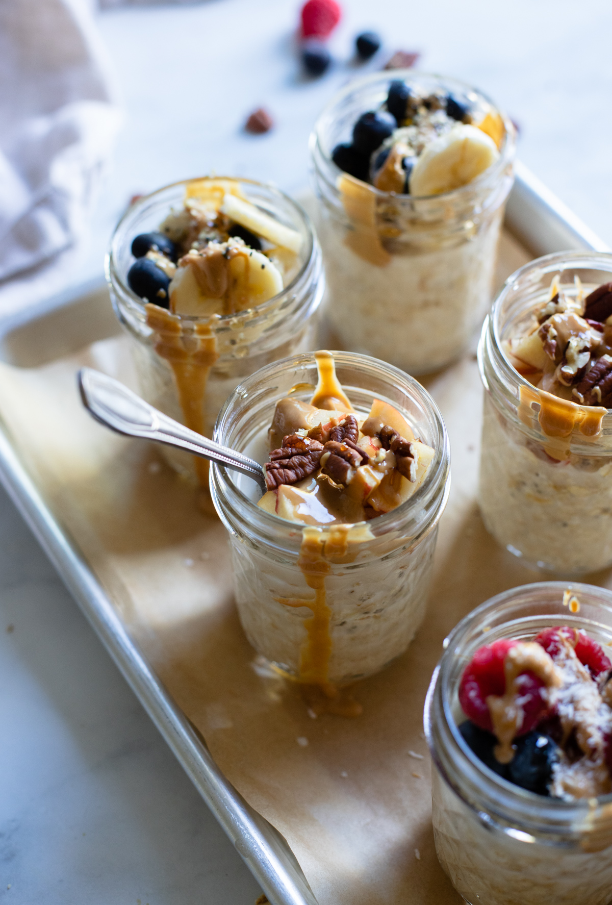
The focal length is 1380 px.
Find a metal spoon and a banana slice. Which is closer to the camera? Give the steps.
Metal spoon: at (154, 424), depth ~ 41.1 cm
Banana slice: at (223, 280), depth ~ 48.0 cm
Comparison: 41.1 < 48.0
Answer: metal spoon
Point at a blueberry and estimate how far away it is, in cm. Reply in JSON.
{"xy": [533, 762], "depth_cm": 37.5}
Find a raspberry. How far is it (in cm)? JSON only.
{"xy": [495, 684], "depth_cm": 38.5}
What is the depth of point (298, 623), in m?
0.447
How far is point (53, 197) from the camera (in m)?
0.644
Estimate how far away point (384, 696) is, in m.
0.474
